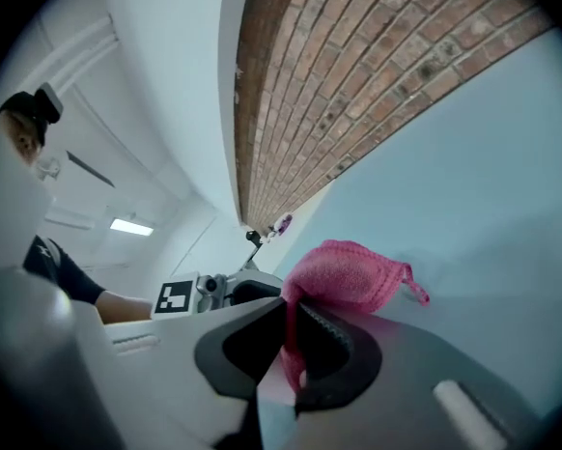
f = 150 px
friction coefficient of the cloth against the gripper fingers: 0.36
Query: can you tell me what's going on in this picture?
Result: a gripper with dark fingers is holding a pink cloth by a pale surface, with a brick wall behind and a person in a dark cap off to the left.
Query: What's the camera's distance to pixel (x=270, y=244)? A rough figure will do.
Result: 116 cm
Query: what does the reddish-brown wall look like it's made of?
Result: bricks
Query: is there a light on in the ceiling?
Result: yes, there's one lit
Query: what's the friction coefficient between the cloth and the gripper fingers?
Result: it's given as 0.36.
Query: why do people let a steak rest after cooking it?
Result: resting helps the meat hold on to its juices when you cut it.
Query: How far do you reckon pixel (x=270, y=262) is from pixel (x=425, y=255)? A rough figure will do.
Result: 67 cm
